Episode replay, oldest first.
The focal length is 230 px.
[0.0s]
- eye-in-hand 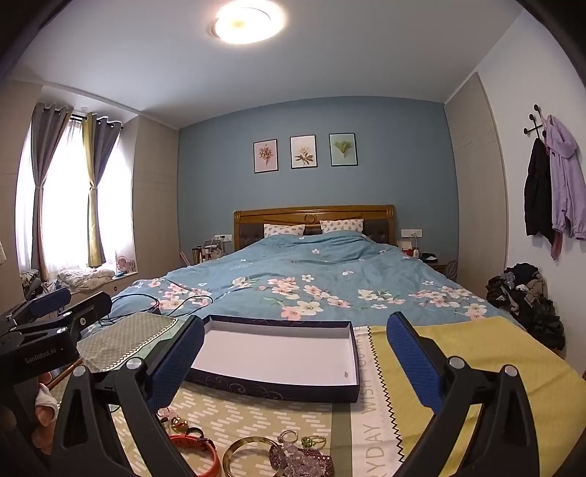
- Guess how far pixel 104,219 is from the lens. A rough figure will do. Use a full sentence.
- Pixel 104,219 appears at a camera distance of 1.9 m.
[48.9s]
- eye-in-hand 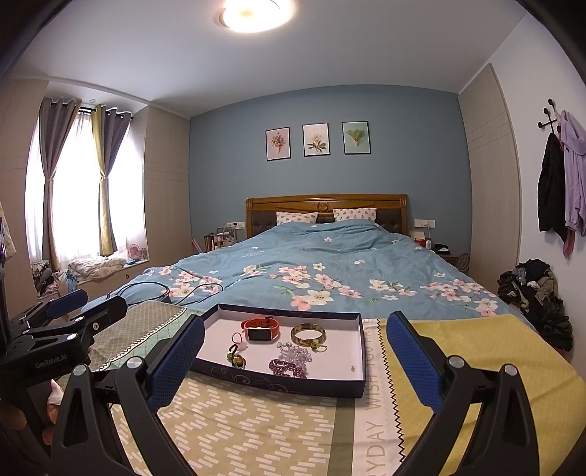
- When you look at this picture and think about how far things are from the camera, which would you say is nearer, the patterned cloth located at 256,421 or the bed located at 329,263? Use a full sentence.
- Of the bed located at 329,263 and the patterned cloth located at 256,421, the one nearer the lens is the patterned cloth.
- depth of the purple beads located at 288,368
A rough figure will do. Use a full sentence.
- The depth of the purple beads located at 288,368 is 0.3 m.
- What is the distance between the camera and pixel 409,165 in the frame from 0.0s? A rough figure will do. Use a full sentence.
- Seen from the camera, pixel 409,165 in the frame from 0.0s lies at a depth of 2.2 m.
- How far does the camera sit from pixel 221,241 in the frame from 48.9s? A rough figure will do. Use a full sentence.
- Along the camera's viewing axis, pixel 221,241 in the frame from 48.9s is 2.6 m out.
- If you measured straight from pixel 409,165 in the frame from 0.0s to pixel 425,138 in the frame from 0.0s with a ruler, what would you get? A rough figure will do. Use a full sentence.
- Pixel 409,165 in the frame from 0.0s and pixel 425,138 in the frame from 0.0s sit about 0.4 m from each other.
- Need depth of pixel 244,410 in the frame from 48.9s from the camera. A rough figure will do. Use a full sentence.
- Pixel 244,410 in the frame from 48.9s has a depth from the camera of 0.2 m.
